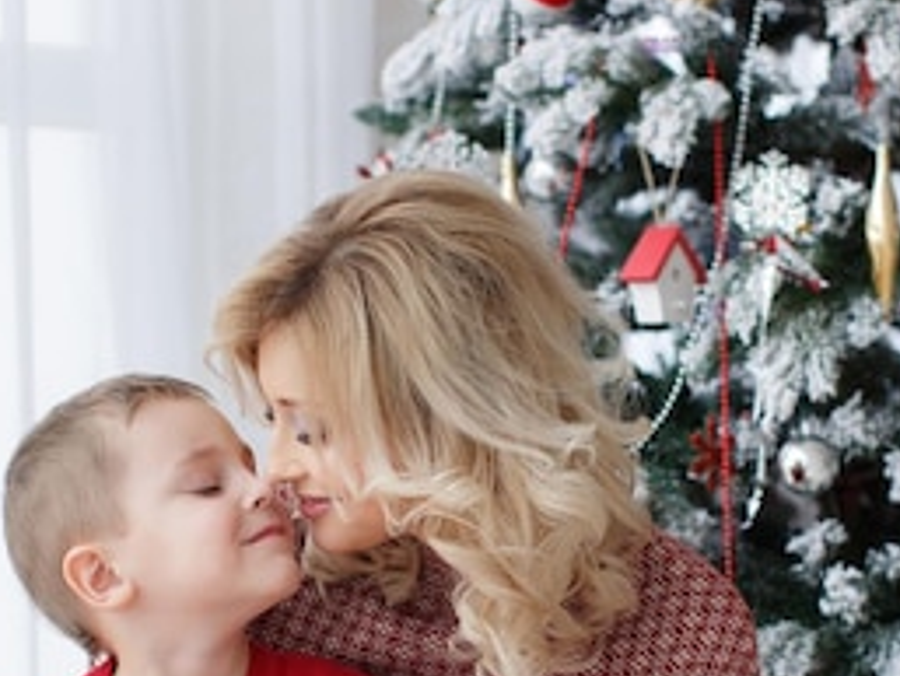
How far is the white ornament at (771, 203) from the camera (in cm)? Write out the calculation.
Opposite edges: (771, 152), (771, 239)
Physical span ≈ 8.9 cm
Apparent span = 239 - 152 = 87 px
Focal length ≈ 2600 px
Depth = focal length · physical span / apparent span = 2600 · 8.9 / 87 = 266.0 cm
